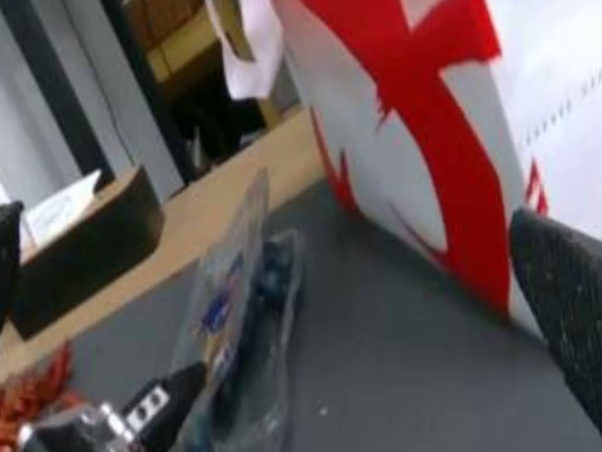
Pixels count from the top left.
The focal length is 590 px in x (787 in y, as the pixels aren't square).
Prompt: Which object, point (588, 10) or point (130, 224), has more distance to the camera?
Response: The farther one is point (130, 224).

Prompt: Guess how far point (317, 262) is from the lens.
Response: I'd say 52.2 centimeters.

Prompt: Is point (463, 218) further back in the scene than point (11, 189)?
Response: No

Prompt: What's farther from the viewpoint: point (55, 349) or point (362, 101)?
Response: It's point (55, 349).

